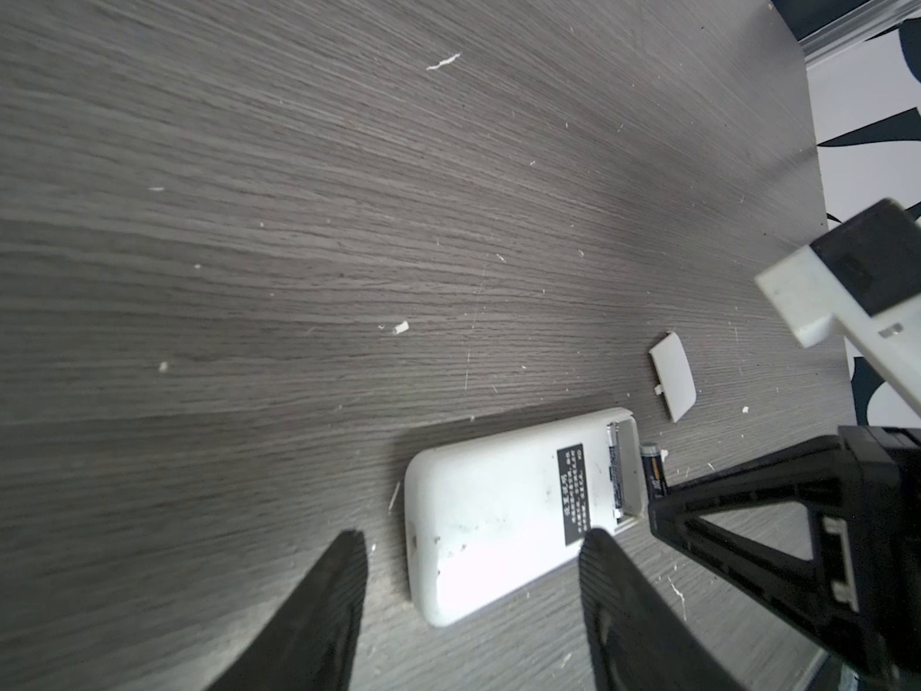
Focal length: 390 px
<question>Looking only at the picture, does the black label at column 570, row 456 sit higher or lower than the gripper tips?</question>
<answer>higher</answer>
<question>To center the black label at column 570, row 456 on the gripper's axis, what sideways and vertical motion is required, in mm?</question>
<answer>47 mm to the right, then 34 mm down</answer>
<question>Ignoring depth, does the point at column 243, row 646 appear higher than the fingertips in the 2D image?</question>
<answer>no</answer>
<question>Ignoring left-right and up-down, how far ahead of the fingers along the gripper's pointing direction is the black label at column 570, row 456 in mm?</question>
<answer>roughly 68 mm</answer>
